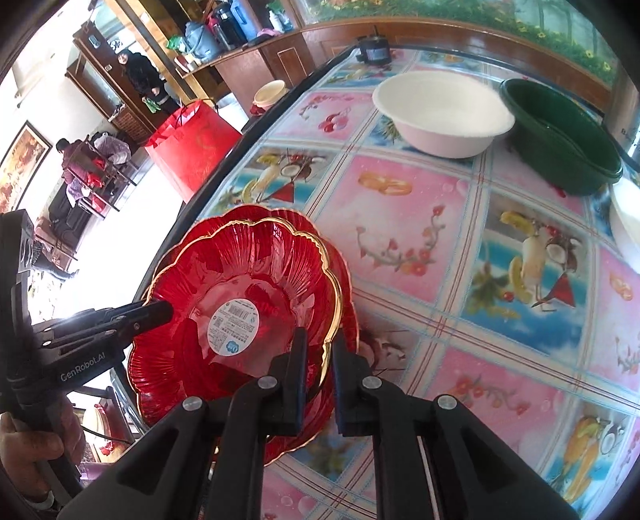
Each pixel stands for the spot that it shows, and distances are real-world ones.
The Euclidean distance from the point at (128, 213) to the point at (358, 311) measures 276.2 centimetres.
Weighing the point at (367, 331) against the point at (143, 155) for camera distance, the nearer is the point at (367, 331).
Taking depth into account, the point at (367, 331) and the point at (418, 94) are 27.0 centimetres apart.
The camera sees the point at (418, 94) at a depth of 21.8 centimetres.
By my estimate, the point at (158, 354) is 15.0 centimetres from the camera.
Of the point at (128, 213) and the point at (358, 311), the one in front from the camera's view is the point at (358, 311).
